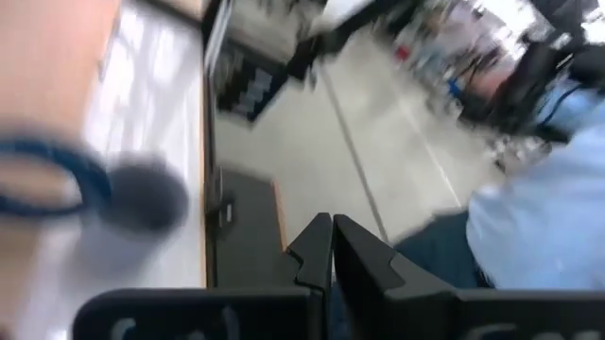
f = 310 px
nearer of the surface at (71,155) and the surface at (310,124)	The surface at (71,155)
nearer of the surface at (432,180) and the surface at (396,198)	The surface at (396,198)
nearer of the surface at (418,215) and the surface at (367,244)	The surface at (367,244)
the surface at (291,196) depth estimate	2.05 m
